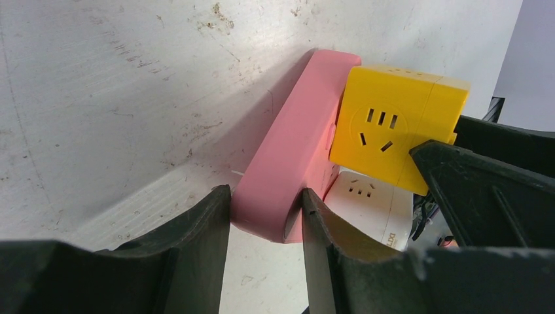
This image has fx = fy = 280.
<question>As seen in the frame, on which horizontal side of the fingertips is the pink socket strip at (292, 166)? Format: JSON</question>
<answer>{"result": "right"}</answer>
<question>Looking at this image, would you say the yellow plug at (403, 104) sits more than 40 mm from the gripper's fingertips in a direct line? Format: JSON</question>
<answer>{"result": true}</answer>
